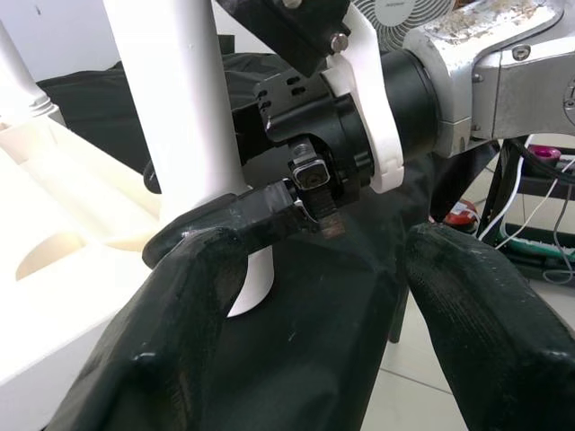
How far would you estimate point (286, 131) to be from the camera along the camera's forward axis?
4.99 inches

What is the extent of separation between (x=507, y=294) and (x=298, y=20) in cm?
8.7

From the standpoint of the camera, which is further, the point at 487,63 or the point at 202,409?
the point at 487,63

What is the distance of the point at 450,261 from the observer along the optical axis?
2.95 inches

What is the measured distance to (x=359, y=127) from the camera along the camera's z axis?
127 mm

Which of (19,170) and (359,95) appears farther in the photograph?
(19,170)

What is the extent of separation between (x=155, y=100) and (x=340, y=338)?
0.431ft

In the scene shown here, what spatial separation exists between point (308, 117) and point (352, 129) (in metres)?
0.016

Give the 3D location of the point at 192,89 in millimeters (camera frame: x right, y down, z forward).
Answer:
(-37, -45, 134)

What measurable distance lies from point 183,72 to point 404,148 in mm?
87

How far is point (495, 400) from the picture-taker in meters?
0.062

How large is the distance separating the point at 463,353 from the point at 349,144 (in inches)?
3.14

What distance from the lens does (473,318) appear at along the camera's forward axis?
0.067 metres

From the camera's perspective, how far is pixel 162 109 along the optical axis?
0.136 meters

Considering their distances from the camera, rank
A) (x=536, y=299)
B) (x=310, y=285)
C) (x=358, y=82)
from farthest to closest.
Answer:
1. (x=310, y=285)
2. (x=358, y=82)
3. (x=536, y=299)

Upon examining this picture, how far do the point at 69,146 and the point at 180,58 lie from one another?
215 millimetres

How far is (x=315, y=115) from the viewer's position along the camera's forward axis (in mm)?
126

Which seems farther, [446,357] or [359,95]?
[359,95]

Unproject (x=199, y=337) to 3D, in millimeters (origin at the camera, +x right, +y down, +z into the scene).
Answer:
(-17, 22, 65)

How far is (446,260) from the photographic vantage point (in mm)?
76

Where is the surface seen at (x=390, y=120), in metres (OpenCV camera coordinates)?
(0.033, -0.031, 0.125)

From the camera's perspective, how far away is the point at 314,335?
17.7 cm

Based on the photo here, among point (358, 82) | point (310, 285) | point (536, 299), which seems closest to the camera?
point (536, 299)
